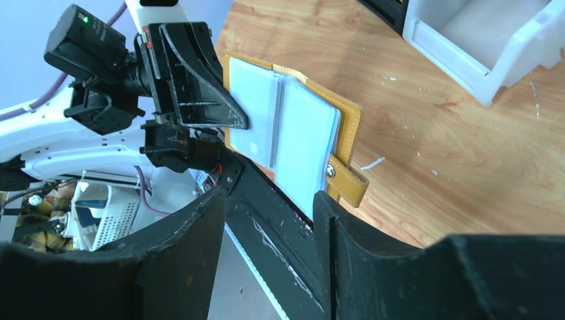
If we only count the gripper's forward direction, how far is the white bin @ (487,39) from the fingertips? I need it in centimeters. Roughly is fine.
19
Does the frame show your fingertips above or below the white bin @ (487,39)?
below
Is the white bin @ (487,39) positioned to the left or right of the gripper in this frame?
right
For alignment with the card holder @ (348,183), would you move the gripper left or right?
right
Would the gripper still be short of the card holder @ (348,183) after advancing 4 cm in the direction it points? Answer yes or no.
no
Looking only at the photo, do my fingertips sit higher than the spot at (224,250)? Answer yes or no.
yes
